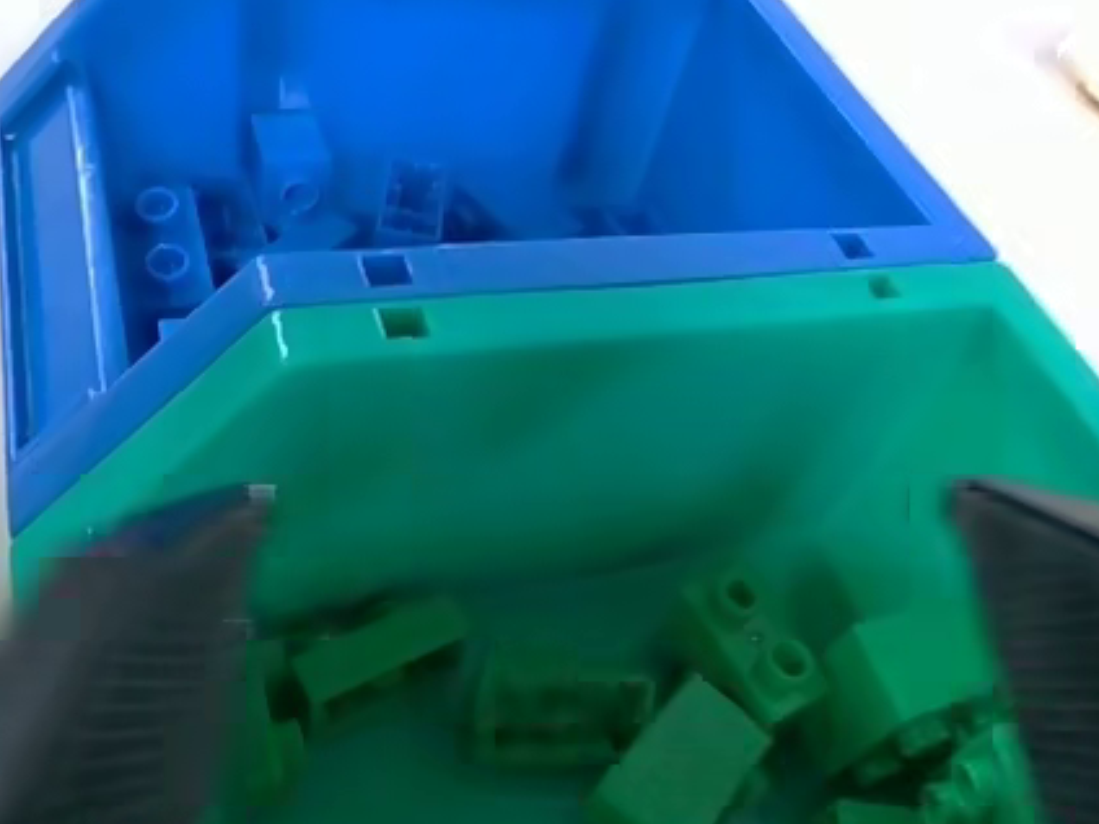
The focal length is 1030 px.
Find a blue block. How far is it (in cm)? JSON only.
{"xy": [620, 115], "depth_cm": 27.1}
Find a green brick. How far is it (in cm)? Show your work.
Location: (553, 711)
Opposite edges: (476, 706), (649, 717)
Apparent size = sqrt((649 - 476)^2 + (717 - 706)^2) = 173 px
Physical size: about 3.2 cm
Distance = focal length * physical size / apparent size = 1030 * 3.2 / 173 = 19.1 cm
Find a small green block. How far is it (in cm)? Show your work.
Location: (662, 801)
Opposite edges: (635, 745), (725, 815)
Apparent size = sqrt((725 - 635)^2 + (815 - 745)^2) = 114 px
Physical size: about 2.0 cm
Distance = focal length * physical size / apparent size = 1030 * 2.0 / 114 = 18.1 cm
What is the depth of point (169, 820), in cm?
7.5
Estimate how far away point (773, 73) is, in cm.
24.5
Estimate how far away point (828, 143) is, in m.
0.232
